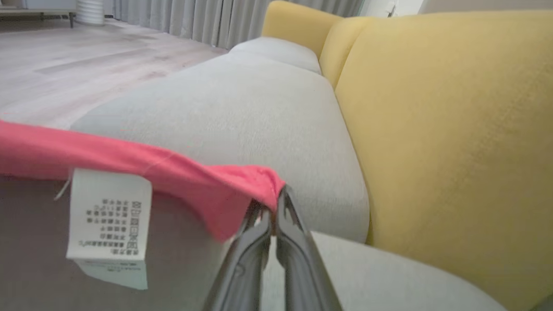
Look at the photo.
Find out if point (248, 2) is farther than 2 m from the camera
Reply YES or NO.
YES
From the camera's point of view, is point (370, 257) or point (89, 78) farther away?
I'd go with point (89, 78).
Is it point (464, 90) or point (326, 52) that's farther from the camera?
That's point (326, 52).
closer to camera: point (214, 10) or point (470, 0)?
I'd say point (470, 0).
